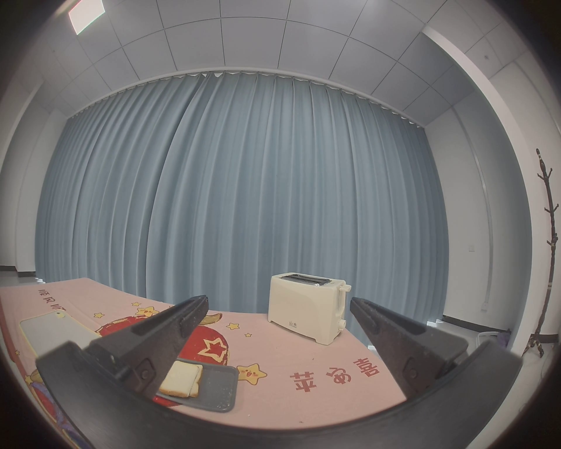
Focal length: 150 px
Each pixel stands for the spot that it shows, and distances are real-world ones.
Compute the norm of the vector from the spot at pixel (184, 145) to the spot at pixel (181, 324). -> 140.9 cm
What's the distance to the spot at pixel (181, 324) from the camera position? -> 6.1 cm
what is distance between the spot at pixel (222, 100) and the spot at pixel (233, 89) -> 19.0 cm
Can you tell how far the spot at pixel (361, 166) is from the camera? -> 120.8 cm
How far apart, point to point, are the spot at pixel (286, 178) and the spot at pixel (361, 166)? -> 71.0 cm
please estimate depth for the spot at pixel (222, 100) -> 113.0 cm
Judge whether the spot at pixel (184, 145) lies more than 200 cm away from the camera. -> No
